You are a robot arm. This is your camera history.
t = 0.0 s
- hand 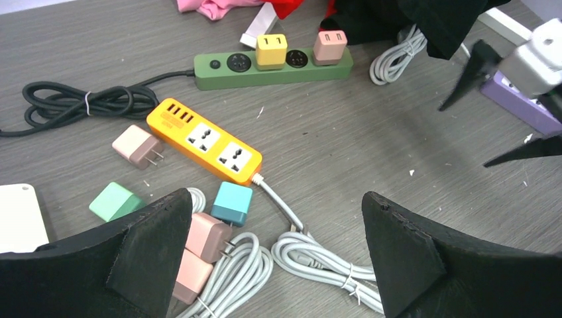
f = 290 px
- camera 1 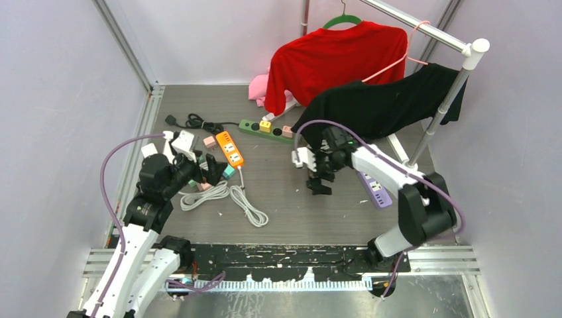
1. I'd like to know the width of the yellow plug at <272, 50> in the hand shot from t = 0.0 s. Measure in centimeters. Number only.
4.2
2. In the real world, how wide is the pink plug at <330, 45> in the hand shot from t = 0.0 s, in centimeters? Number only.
4.5
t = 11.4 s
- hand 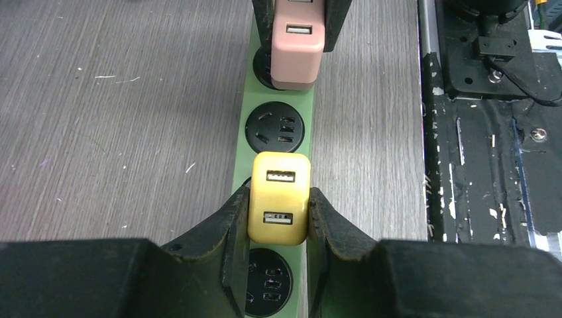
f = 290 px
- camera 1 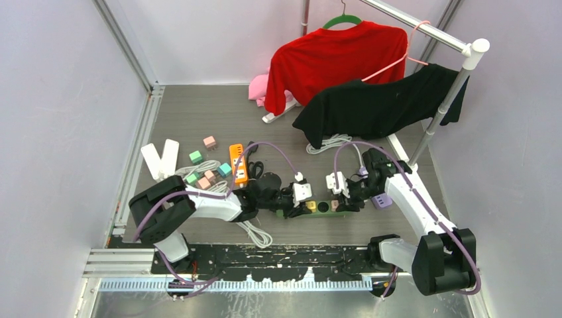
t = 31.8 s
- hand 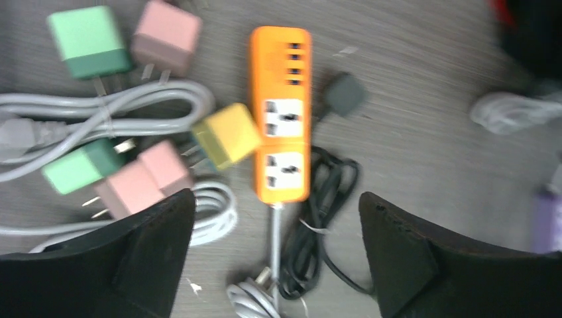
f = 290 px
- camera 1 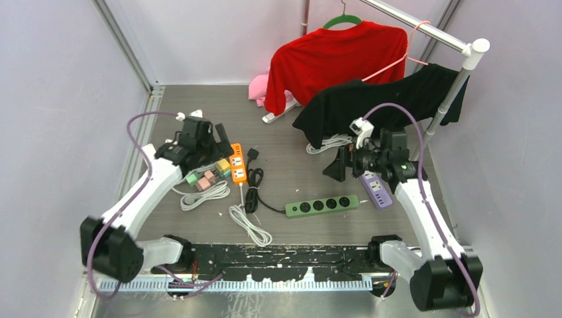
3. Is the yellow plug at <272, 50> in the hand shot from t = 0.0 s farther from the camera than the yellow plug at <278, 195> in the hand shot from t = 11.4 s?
Yep.
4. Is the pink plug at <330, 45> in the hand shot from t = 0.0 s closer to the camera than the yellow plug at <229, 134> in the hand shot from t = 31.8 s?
Nope.
